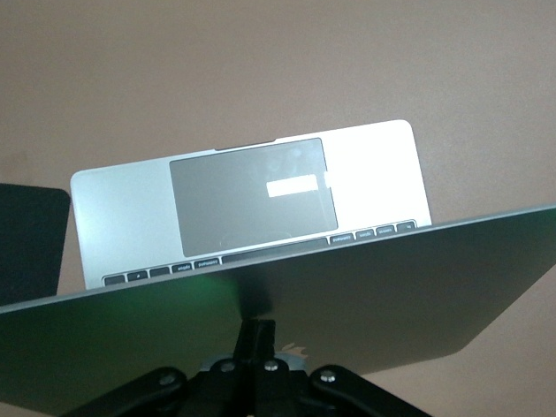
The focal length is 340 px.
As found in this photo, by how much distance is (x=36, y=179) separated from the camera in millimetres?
297

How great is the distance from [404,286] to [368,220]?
143 millimetres

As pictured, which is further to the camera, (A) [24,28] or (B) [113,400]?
(A) [24,28]

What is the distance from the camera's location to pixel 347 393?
0.100 m

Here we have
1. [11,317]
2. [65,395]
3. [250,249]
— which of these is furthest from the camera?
[250,249]

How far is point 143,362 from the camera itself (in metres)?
0.178

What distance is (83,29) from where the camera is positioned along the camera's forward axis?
31.2cm

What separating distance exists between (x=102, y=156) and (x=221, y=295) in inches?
8.81

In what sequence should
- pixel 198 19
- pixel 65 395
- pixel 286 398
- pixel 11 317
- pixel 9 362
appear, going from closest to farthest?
pixel 286 398 < pixel 11 317 < pixel 9 362 < pixel 65 395 < pixel 198 19

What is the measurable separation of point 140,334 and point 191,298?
0.123ft

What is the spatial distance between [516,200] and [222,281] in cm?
30.9

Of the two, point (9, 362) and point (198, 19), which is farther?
point (198, 19)

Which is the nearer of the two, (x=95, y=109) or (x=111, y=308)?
(x=111, y=308)

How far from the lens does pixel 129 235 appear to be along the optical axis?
289 millimetres

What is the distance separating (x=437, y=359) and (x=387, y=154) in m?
0.188

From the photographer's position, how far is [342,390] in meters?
0.101

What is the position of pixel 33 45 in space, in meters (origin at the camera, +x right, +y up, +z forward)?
(-0.220, 0.146, 0.308)

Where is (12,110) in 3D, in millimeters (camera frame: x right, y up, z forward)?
(-234, 86, 301)

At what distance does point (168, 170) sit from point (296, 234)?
0.407ft

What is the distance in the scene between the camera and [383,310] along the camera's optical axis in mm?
182

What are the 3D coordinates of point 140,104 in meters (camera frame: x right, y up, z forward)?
(-0.124, 0.093, 0.308)

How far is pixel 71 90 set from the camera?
1.004 feet

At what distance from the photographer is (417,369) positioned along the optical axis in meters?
0.297
